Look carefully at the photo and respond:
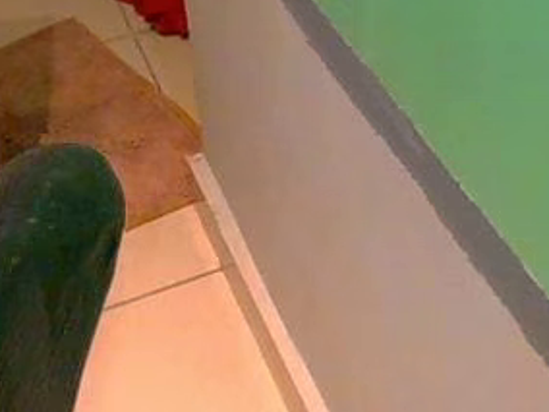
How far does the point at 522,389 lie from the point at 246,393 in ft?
1.775

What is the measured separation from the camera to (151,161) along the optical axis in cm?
102.6

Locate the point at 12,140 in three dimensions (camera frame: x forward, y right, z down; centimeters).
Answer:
(106.8, -35.9, -9.1)

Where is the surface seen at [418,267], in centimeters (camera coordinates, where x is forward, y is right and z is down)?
(42.6, 7.9, 3.4)

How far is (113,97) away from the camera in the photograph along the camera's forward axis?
43.29 inches

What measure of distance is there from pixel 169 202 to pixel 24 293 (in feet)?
3.045

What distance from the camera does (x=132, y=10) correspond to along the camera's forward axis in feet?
4.010

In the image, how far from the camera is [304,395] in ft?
2.568

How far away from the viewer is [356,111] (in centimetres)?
44.3

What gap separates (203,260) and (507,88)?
2.349 ft

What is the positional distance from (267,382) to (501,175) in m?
0.622

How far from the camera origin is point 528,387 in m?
0.345

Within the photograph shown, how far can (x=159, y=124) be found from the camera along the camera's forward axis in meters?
1.063

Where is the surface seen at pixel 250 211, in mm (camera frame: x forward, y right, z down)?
(816, -26, 5)

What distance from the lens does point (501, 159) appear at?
28.3 cm

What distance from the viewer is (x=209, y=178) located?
0.921 meters

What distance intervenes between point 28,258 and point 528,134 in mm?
220
